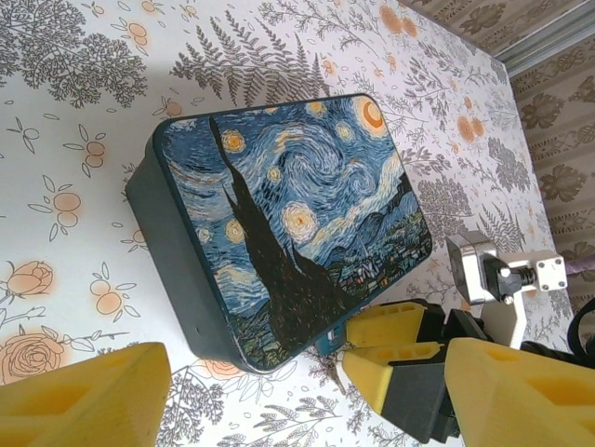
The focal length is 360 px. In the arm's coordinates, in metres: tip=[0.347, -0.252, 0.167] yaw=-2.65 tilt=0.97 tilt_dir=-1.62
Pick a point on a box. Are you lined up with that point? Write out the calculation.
Box: at (280, 216)
Spot straight below the gripper: (150, 354)
Offset right in the image ≈ 0.038 m
Offset up in the image ≈ 0.068 m
Image right, in the arm's axes = (cos(yaw), sin(yaw)) = (cos(-2.65), sin(-2.65)) = (-0.882, -0.472)
Image up, in the arm's axes = (-sin(yaw), cos(yaw)) = (0.472, -0.882)
Move = offset right × image right + offset up × image up = 0.038 × (-0.882, -0.472) + 0.068 × (0.472, -0.882) = (-0.001, -0.078) m
New position = tip + move = (0.347, -0.252) + (-0.001, -0.078) = (0.346, -0.330) m
Distance to move = √((-0.001)² + (-0.078)²) = 0.078 m
Lined up (within 0.02 m)? 0.078 ≥ 0.02, so no
